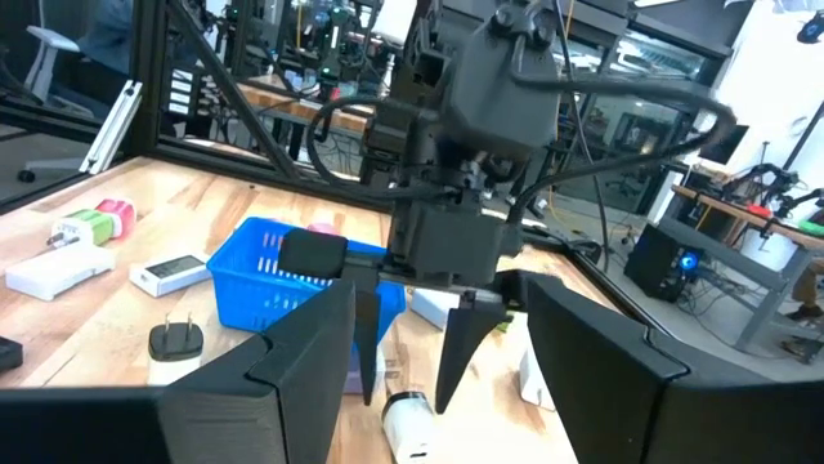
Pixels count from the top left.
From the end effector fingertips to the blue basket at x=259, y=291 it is 9.4 inches.
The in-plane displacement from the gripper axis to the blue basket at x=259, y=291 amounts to 4.8 inches to the left and 3.9 inches down.
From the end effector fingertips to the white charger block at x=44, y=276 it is 13.5 inches.
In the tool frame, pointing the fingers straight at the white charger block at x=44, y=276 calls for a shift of 11.0 inches to the left and 3.4 inches down.
